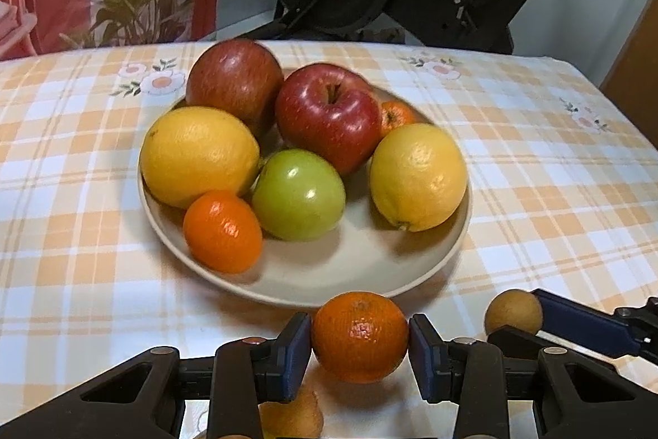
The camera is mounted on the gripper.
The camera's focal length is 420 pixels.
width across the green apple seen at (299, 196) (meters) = 0.05
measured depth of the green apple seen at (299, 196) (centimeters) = 20
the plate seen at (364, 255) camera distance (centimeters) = 23
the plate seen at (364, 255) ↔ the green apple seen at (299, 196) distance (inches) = 2
